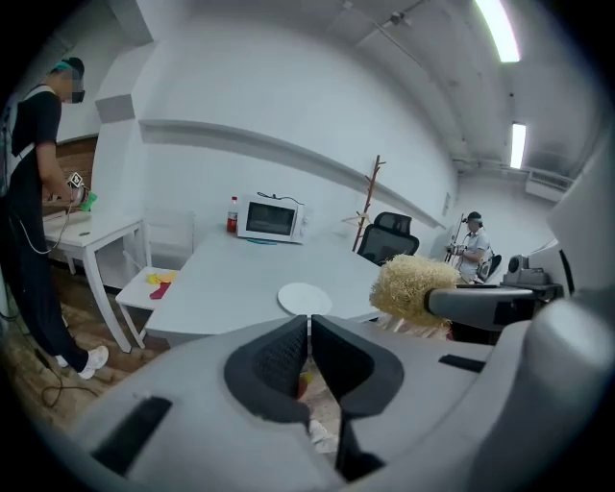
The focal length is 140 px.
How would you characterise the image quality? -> Wide-angle distortion, with dark corners and slight softness.
If you measured from the camera, how much farther would pixel column 223, row 212 be than the plate at pixel column 304, row 298? Use metres. No need to be exact. -> ~0.69 metres.
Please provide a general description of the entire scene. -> The photo shows a white-walled indoor workspace through a wide-angle lens, with a dark gripper in the foreground and white tables beyond it. A microwave, a bottle with a red label and a round white plate rest on the central table, while a second robotic gripper on the right holds a tan, sponge-like object. One person stands at a table on the left, and another is visible in the background on the right.
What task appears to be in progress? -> A robotic gripper appears to be handling a tan, sponge-like object near a table with a plate.
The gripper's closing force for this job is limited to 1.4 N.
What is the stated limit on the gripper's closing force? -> 1.4 N
Is pixel column 259, row 299 more distant from the camera than 0.2 metres? -> Yes.
